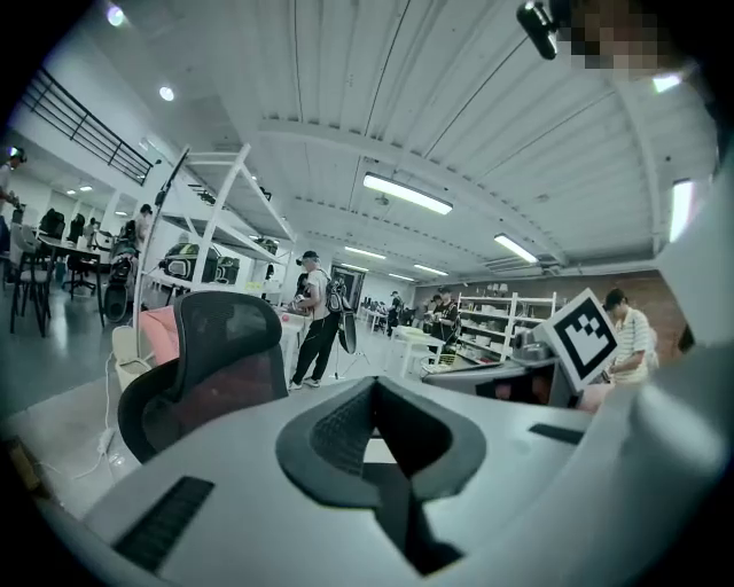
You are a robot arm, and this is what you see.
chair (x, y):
x=224, y=344
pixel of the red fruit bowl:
Can't see any red fruit bowl.
